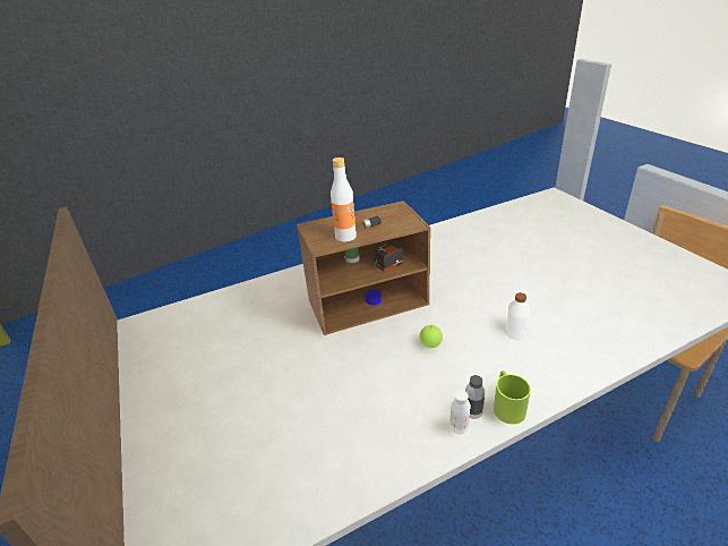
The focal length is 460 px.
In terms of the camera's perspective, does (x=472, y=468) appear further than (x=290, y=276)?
Yes

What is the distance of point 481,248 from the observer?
1747 mm

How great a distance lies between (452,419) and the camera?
1088 millimetres

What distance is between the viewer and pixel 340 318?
1.455 m

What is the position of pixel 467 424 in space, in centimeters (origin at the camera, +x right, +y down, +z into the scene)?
(24.1, 35.1, 108.7)

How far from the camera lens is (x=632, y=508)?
178.7 cm

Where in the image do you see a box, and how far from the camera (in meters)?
(387, 257), 1.378 meters

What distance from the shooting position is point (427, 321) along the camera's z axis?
4.696 ft

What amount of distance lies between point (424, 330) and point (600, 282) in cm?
67.0

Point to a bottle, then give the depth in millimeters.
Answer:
(460, 412), 1058 millimeters

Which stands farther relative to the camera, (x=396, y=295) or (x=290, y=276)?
(x=290, y=276)

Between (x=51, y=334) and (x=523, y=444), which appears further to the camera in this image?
(x=523, y=444)

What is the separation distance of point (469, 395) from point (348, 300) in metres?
0.561

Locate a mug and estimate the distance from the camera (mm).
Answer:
(507, 406), 1082 mm

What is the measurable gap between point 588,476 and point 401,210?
1378 millimetres

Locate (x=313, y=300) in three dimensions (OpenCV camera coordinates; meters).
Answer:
(-0.158, 0.087, 1.456)

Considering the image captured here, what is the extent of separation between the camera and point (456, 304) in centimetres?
148.9

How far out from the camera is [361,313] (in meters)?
1.471

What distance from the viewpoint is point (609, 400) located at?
219.1cm

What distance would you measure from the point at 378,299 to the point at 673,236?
1408 mm
